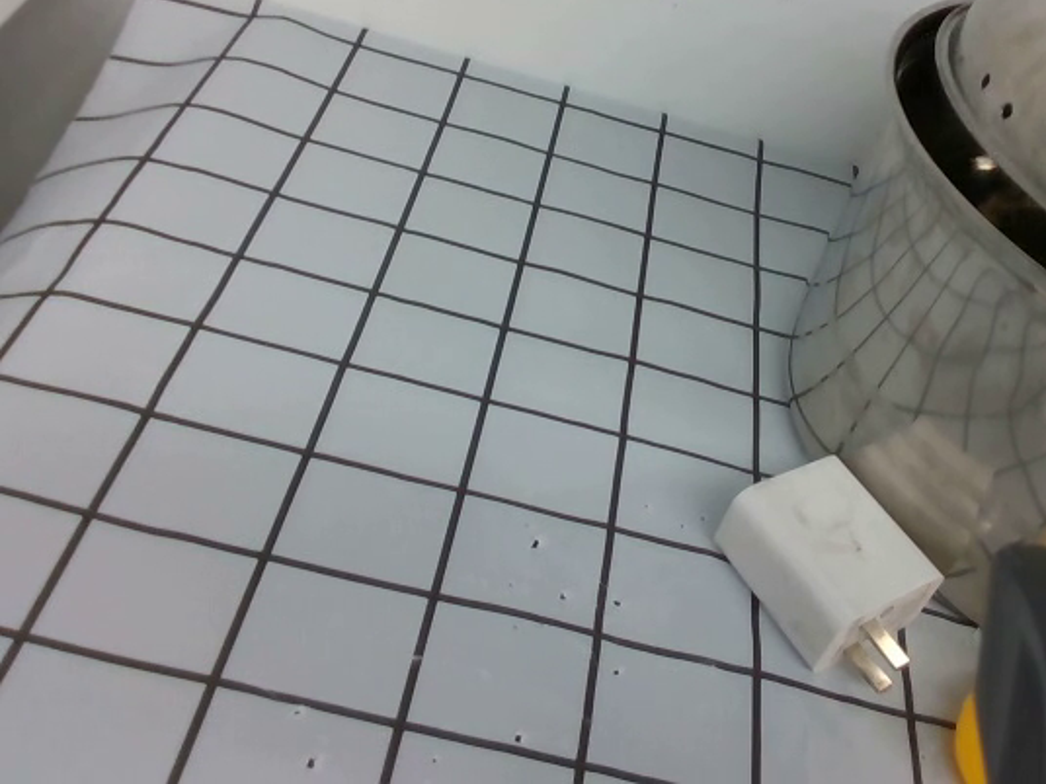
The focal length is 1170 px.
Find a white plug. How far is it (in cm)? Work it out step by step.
Position in the image: (830, 586)
Endpoints: (776, 623), (892, 521)
Apparent span = sqrt((892 - 776)**2 + (623 - 521)**2) = 154 px
Actual span ~ 5.0 cm
Distance from the camera = focal length * actual span / apparent span = 1170 * 5.0 / 154 = 38.0 cm
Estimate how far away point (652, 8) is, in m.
0.566
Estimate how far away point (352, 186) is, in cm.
49.2
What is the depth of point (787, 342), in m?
0.495
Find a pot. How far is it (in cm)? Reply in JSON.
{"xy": [976, 416], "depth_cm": 36.8}
